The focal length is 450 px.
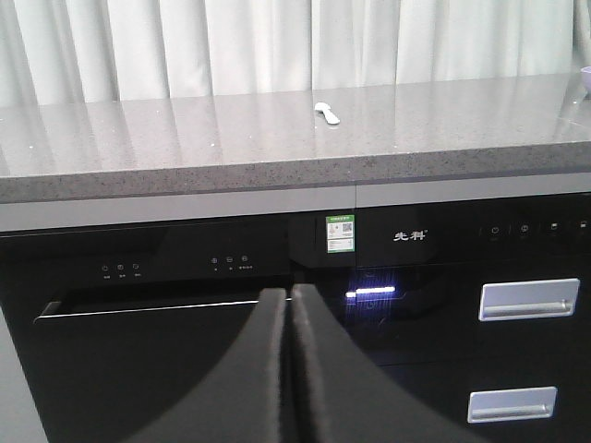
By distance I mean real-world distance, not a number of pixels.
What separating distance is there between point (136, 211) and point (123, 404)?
0.383 meters

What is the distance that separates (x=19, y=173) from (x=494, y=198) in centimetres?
71.9

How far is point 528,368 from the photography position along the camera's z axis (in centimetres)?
85.4

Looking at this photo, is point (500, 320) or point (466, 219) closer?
point (466, 219)

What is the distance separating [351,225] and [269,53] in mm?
680

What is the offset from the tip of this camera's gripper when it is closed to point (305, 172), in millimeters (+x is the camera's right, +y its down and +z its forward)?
(31, -76, 564)

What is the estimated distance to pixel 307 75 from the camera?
1260mm

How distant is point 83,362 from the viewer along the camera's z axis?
0.806 metres

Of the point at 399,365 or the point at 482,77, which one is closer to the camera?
the point at 399,365

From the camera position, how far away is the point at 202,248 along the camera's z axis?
0.742 metres

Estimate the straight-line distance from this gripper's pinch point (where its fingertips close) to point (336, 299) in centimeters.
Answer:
68.4

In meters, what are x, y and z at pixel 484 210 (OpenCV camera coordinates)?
(0.313, 0.012, 0.728)

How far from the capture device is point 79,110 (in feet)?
3.848

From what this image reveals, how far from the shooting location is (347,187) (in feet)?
2.310

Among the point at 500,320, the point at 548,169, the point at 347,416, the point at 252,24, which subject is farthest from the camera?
the point at 252,24

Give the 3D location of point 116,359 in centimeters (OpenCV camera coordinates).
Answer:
(-28.8, 27.0, 80.6)

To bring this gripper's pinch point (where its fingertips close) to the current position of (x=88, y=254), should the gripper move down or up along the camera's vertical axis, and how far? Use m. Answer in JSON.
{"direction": "down", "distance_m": 0.050}

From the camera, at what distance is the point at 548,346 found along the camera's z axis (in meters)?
0.834

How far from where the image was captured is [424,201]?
2.354 ft

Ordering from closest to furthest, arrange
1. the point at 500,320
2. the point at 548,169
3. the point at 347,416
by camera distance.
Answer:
the point at 347,416 < the point at 548,169 < the point at 500,320

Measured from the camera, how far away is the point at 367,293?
2.570 feet

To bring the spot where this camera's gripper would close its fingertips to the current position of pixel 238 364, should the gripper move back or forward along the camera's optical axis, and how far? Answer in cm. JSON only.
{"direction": "back", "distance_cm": 3.9}

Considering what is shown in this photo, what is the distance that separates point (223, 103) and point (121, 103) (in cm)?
29.3

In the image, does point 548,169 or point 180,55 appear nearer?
point 548,169

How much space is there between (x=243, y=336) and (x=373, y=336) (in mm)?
772

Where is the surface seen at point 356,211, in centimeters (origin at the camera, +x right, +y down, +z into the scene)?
(11.4, 1.3, 72.4)

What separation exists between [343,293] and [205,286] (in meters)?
0.231
